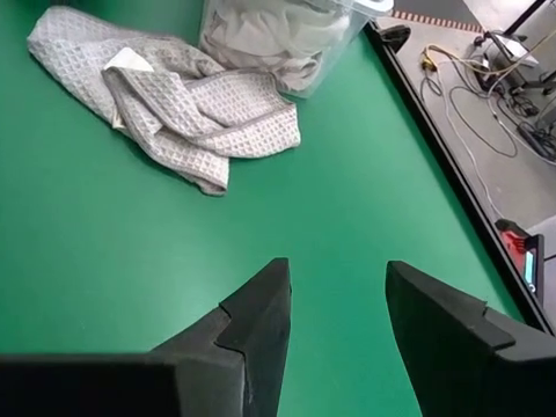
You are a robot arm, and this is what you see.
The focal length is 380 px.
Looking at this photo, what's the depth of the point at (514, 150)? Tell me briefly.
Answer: Roughly 242.1 centimetres.
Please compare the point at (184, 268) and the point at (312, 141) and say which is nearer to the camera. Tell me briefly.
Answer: The point at (184, 268), by the look of it.
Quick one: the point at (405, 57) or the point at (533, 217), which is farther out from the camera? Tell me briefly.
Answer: The point at (405, 57).
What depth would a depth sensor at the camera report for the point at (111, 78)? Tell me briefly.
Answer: Looks like 36.3 centimetres.
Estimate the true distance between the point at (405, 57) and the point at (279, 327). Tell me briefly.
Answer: roughly 279.2 centimetres
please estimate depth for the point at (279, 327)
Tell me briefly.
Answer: 8.3 centimetres.
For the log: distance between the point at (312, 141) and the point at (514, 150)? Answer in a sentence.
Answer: I'd say 254.4 centimetres.
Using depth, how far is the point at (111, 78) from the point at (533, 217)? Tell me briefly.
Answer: 243.9 centimetres
